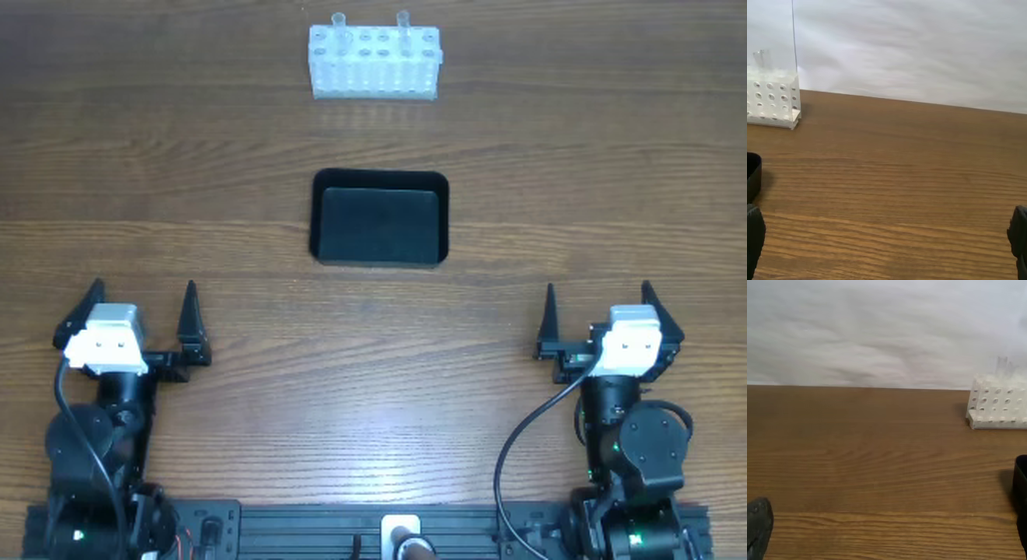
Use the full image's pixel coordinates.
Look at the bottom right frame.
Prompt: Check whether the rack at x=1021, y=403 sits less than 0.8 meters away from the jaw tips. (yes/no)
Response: yes

